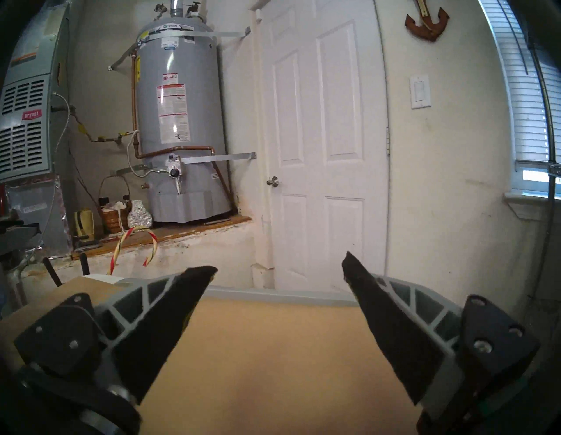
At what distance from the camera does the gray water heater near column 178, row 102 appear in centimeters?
129.7
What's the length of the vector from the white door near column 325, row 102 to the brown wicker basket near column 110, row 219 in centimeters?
144.3
